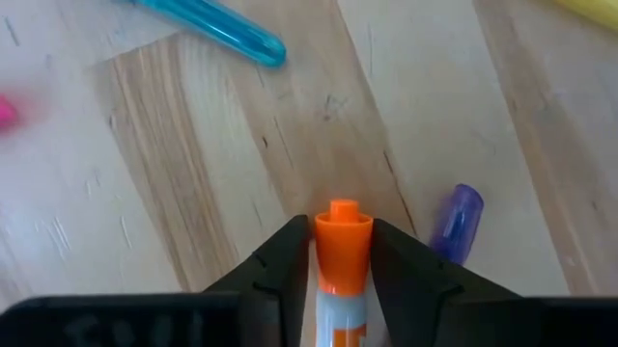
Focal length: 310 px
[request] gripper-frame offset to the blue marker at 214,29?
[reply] 4.1cm left, 6.5cm up and 1.1cm forward
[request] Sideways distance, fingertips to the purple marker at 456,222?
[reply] 3.9cm right
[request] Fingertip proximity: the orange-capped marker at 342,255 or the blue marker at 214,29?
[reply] the orange-capped marker
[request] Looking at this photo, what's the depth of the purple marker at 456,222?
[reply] 10.6cm
